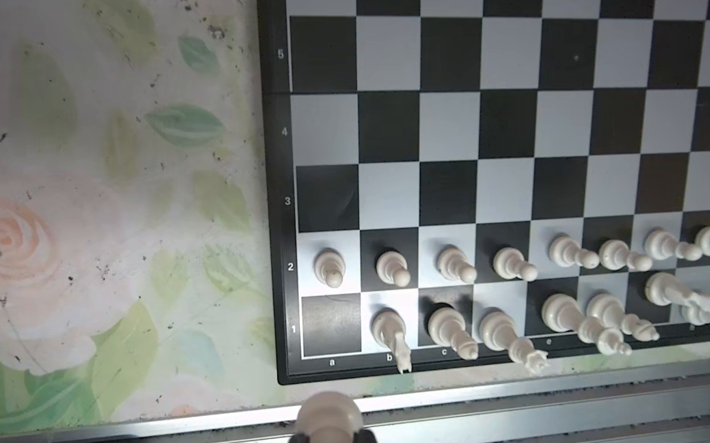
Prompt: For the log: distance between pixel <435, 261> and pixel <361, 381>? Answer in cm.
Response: Looks like 8.2 centimeters.

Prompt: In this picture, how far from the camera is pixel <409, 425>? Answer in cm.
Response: I'd estimate 24.9 centimeters.

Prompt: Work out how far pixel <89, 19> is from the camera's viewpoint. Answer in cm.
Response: Depth: 18.4 centimeters.

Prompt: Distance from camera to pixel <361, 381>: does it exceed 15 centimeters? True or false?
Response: true

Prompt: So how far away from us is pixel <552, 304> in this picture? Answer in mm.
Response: It's roughly 226 millimeters from the lens.

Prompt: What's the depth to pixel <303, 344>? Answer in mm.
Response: The camera is 209 millimeters from pixel <303, 344>.

